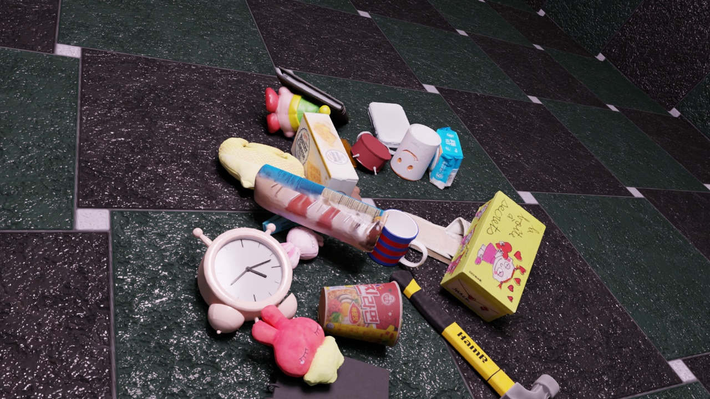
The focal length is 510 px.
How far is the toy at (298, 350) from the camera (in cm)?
68.8
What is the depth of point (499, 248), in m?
0.91
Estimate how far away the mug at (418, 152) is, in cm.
116.4
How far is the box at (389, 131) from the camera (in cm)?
128.2
